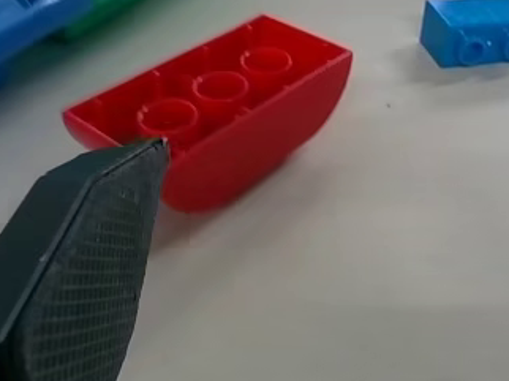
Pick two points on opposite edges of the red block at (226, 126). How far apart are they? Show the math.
Physical size ≈ 3.7 cm
Opposite edges: (189, 50), (254, 184)
Size in pixels = sqrt((254 - 189)^2 + (184 - 50)^2) = 149 px
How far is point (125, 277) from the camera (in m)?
0.082
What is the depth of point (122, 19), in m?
0.225
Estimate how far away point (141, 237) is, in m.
0.091
